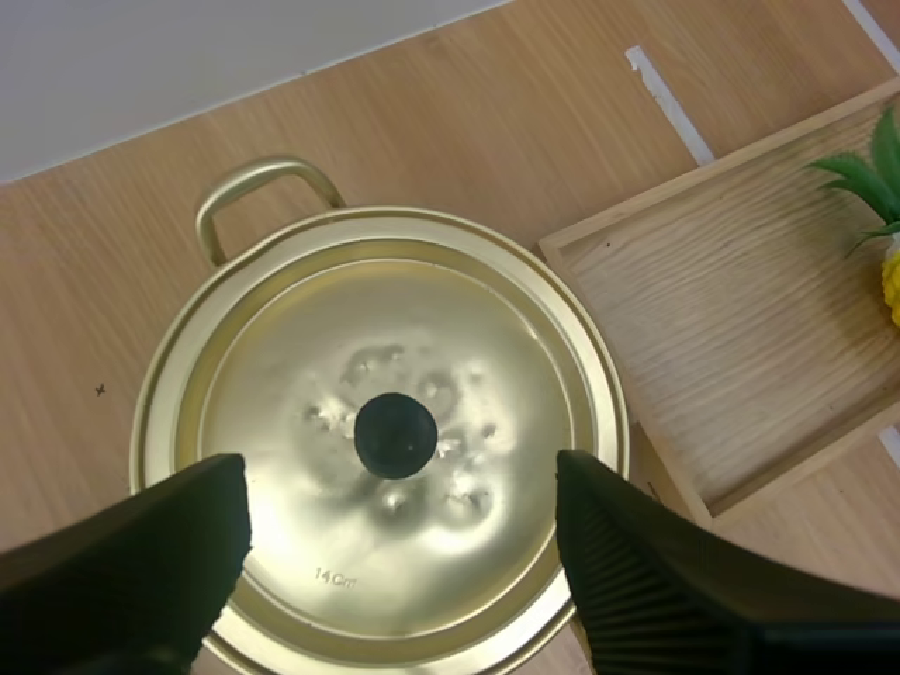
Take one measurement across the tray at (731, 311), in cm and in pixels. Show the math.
Physical span ≈ 15.6 cm
Edges: (718, 160), (843, 437)
Span in the image = √((843 - 718)² + (437 - 160)²) = 304 px
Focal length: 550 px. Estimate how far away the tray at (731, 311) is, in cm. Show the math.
Depth = focal length × physical span / span in the image = 550 × 15.6 / 304 = 28.2 cm
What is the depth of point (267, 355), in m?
0.196
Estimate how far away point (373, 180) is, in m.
0.292
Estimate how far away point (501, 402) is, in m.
0.198
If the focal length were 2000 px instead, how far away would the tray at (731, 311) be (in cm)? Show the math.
Depth = focal length × physical span / span in the image = 2000 × 15.6 / 304 = 102.6 cm
